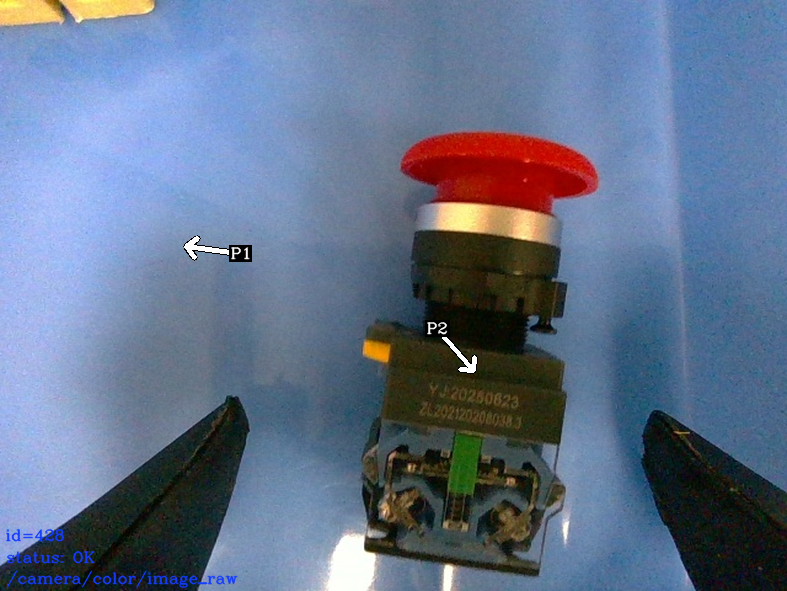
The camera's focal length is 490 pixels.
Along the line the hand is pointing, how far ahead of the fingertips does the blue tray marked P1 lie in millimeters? 36
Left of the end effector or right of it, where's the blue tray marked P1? left
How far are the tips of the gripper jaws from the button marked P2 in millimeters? 20
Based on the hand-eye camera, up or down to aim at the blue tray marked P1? up
